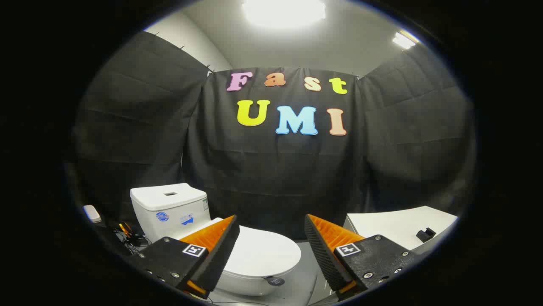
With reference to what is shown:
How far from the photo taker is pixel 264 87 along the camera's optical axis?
121.3 centimetres

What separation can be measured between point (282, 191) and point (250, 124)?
709 mm

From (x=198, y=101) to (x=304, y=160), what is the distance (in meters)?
1.31

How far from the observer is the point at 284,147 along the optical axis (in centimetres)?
112.9

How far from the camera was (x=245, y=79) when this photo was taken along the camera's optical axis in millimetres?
1229

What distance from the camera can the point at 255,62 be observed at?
1.97 meters

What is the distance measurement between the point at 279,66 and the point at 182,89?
1.08 metres

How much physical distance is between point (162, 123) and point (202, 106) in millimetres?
474

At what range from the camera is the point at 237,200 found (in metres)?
1.11

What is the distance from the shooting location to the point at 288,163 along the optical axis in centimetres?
111.3

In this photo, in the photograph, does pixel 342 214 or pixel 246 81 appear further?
pixel 246 81

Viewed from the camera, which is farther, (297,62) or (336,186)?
(297,62)

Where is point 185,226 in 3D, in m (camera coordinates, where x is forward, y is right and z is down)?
(0.406, -0.365, 0.312)

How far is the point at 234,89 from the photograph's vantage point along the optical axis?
1.23 meters

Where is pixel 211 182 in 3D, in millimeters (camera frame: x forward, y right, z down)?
(1143, -590, 247)

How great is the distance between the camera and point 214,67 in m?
1.47

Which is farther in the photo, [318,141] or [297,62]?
[297,62]
